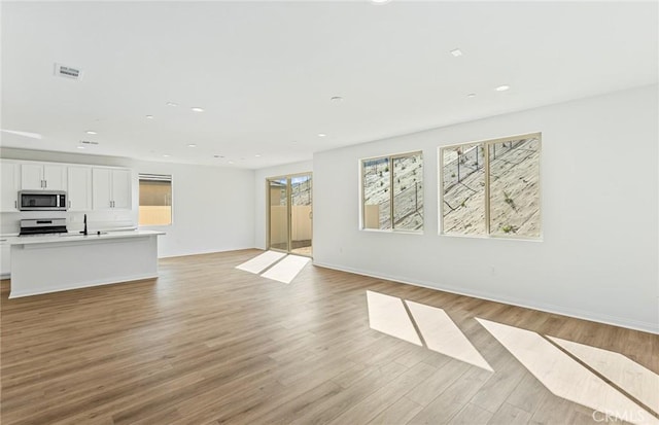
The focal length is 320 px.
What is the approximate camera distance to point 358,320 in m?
3.85

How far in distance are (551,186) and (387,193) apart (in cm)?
277

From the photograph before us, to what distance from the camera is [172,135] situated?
5617 mm

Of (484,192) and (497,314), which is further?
(484,192)

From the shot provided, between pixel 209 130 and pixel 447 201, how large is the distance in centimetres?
416

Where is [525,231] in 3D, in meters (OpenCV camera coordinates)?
(2.78, 0.26, 4.46)

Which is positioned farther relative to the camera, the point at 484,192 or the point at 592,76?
the point at 484,192

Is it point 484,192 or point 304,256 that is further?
point 304,256

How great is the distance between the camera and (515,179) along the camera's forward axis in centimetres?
459

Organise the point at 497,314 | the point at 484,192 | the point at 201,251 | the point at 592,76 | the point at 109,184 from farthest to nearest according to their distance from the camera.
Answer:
the point at 201,251, the point at 109,184, the point at 484,192, the point at 497,314, the point at 592,76

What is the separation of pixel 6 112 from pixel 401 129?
5601 millimetres

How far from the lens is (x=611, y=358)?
9.34 ft

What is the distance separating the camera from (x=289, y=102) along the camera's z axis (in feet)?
12.9

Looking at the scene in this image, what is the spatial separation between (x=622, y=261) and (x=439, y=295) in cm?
222

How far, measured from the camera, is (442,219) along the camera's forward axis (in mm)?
5348

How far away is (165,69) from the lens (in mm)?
2963

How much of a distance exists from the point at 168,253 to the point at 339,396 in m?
7.96

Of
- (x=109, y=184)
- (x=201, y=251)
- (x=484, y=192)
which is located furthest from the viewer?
(x=201, y=251)

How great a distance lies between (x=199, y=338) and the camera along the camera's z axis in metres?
3.34

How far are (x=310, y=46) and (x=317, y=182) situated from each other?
5009mm

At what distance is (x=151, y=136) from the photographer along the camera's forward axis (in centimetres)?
569

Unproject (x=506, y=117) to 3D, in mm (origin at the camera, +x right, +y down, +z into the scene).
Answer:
(2540, -1362, 4539)

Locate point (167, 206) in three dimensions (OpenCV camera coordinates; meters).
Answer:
(-4.56, -0.17, 8.88)
